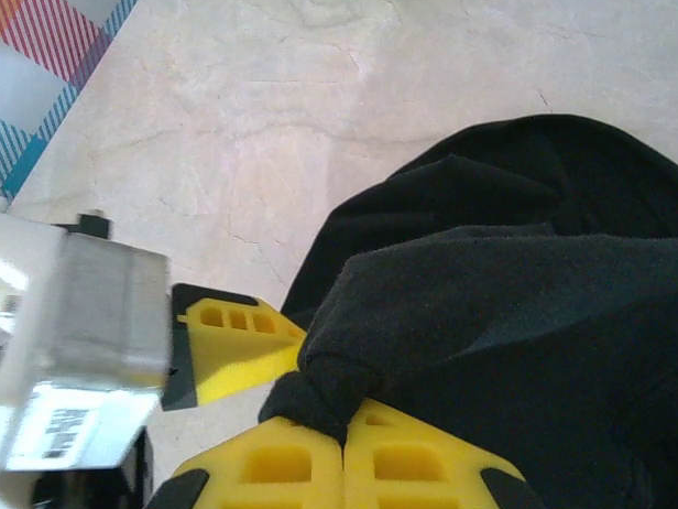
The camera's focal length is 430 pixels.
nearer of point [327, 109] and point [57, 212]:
point [327, 109]
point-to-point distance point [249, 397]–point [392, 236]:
18.0 centimeters
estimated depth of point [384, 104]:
37.3 centimeters
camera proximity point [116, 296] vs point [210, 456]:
point [210, 456]
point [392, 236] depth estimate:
29.7 centimeters
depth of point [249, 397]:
35.4 centimeters
